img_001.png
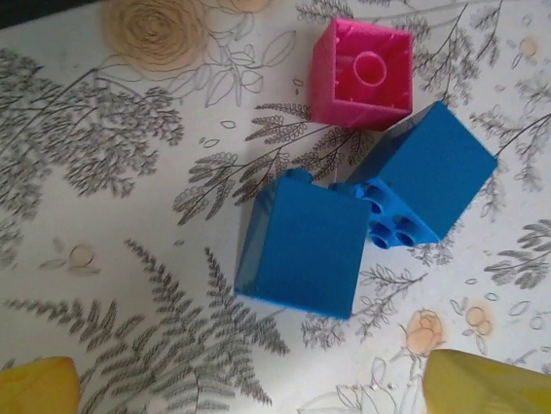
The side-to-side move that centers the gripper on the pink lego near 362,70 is 1.6 inches right.
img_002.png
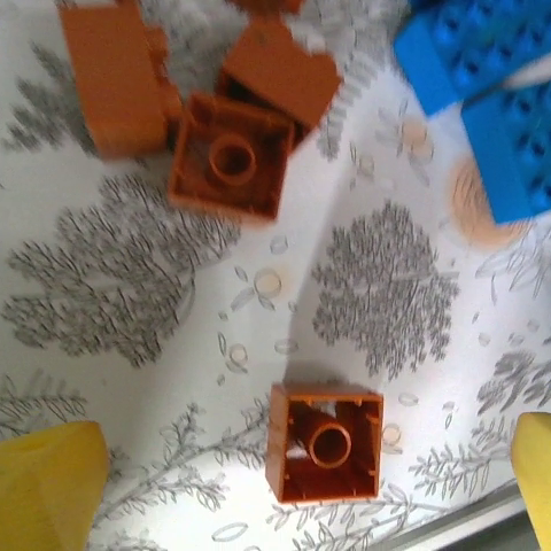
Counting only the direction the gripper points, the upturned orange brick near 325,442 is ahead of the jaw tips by 1.4 inches.
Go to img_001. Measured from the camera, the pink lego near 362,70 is 5.4 inches away.
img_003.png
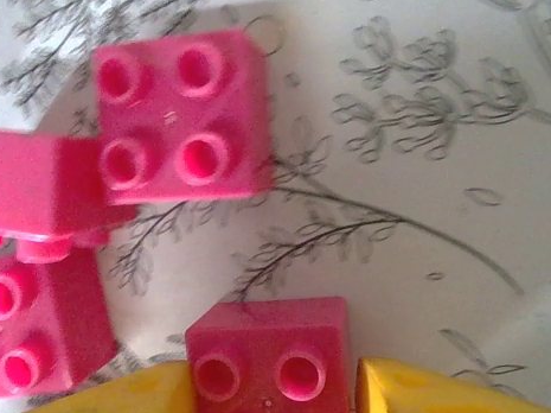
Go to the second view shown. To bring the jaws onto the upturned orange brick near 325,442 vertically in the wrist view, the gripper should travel 1.5 inches down.
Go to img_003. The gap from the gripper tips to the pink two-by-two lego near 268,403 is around 0.2 inches.
